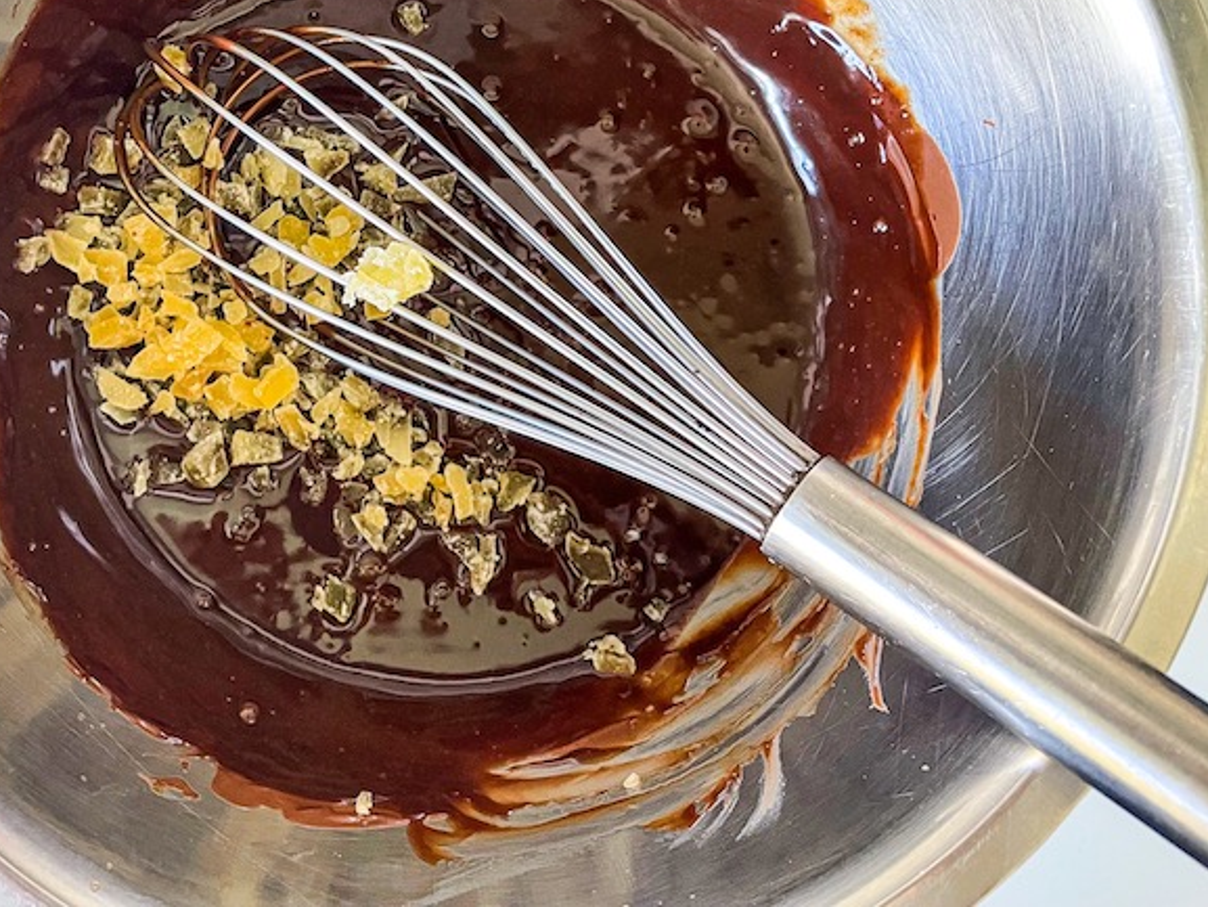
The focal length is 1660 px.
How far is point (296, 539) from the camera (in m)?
0.36
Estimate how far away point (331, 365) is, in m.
0.35
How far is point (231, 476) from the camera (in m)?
0.36
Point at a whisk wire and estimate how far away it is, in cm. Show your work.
Position in the image: (551, 311)
Endpoints: (155, 59), (777, 499)
Span in the image = sqrt((777 - 155)**2 + (499 - 59)**2) = 762 px
Actual span ~ 15.5 cm
Depth = focal length * actual span / span in the image = 1660 * 15.5 / 762 = 33.8 cm
